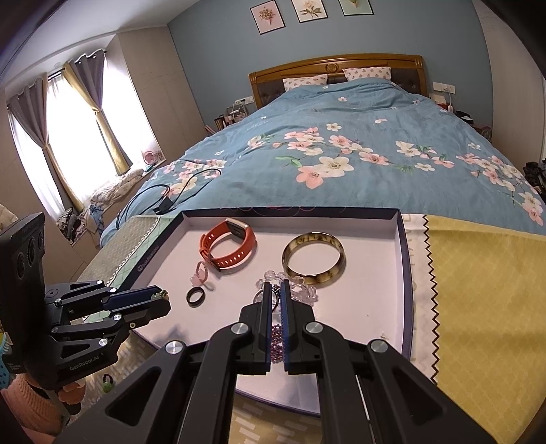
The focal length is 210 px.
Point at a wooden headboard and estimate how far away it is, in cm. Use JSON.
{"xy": [273, 84], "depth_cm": 176.2}
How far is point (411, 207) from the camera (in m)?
0.320
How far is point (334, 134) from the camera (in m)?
0.661
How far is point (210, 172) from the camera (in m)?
0.808
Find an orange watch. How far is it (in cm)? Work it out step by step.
Position in the image: (241, 230)
Edges: (204, 260), (251, 228)
Apparent size = √((251 - 204)² + (260 - 228)²) = 57 px
Real size ≈ 6.4 cm
Distance = focal length · real size / apparent size = 210 · 6.4 / 57 = 23.6 cm
